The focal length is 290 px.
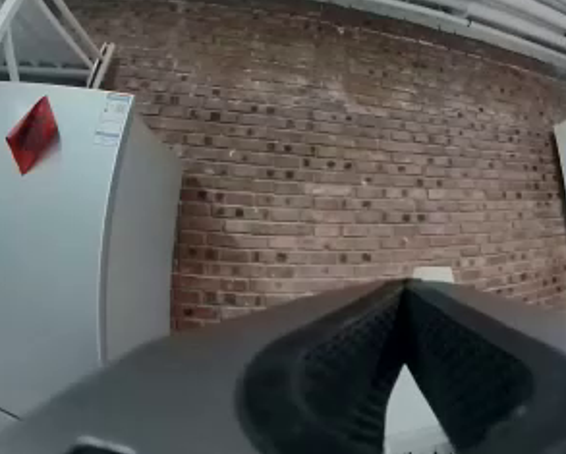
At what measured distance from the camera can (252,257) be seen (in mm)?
1263

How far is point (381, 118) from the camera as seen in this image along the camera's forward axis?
129.8 centimetres

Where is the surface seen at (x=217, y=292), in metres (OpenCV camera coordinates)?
(-0.262, 0.260, 1.256)

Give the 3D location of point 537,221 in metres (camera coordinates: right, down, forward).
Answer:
(1.424, 0.057, 1.271)

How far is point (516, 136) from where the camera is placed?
1299mm

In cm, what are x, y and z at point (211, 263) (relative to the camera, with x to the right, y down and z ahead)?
(-28.4, 14.8, 126.1)

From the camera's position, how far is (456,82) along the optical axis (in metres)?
1.315

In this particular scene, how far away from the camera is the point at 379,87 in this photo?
4.284 ft

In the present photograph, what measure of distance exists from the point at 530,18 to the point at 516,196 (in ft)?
4.022

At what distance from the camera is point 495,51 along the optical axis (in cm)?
133.6

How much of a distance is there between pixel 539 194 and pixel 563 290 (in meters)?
0.628

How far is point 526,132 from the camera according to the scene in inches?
51.20

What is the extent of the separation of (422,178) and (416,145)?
17.3cm

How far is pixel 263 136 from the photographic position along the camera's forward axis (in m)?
1.289

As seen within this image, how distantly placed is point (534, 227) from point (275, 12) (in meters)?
1.917

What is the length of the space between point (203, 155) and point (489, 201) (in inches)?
56.05

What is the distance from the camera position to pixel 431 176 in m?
1.283

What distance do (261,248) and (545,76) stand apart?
2.259 meters
